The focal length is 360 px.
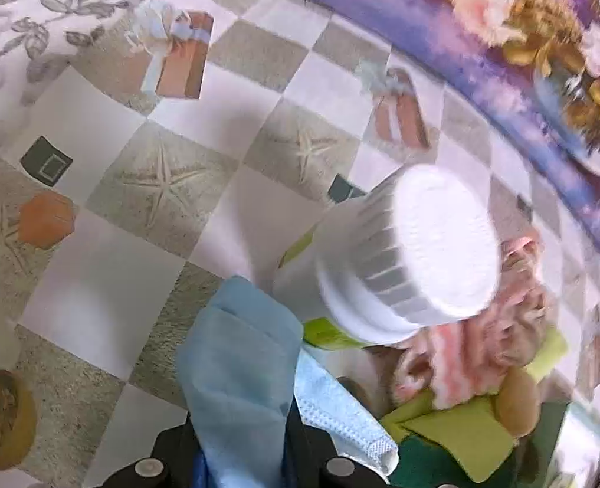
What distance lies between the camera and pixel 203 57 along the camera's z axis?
0.228 m

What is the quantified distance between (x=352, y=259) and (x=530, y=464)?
0.869 feet

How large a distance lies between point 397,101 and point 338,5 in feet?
0.393

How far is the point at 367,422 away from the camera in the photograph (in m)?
0.117

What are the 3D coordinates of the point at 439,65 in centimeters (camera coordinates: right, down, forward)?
(14.7, -18.4, 31.8)

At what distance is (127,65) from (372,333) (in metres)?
0.224

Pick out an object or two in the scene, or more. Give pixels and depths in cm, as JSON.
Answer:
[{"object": "pale blue pleated face mask", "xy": [241, 374], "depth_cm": 9.0}]

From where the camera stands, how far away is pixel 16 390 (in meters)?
0.128

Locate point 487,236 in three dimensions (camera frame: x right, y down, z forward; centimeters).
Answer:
(7.2, -0.6, 12.7)

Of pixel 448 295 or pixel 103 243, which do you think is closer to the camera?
pixel 448 295

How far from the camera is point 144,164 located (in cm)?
19.0

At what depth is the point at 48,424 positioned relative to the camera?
5.13 inches

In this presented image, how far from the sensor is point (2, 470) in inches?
4.33

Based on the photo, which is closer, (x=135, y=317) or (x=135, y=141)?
(x=135, y=317)

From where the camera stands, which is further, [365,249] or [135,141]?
[135,141]

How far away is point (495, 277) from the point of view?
4.84 inches

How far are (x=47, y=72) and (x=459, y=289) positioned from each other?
0.275m

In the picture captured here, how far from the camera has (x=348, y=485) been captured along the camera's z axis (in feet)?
0.219
